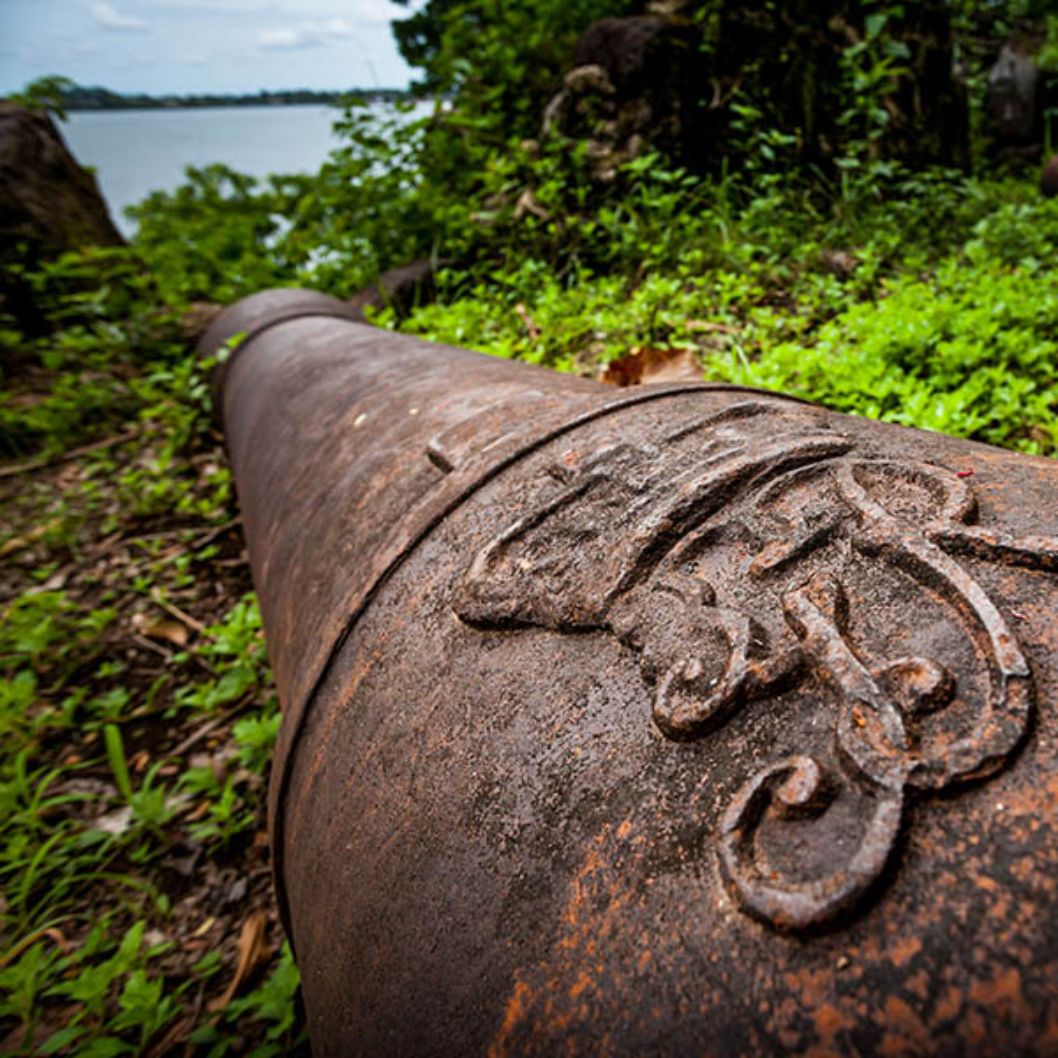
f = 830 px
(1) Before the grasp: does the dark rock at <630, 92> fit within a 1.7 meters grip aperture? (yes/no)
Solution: Yes.
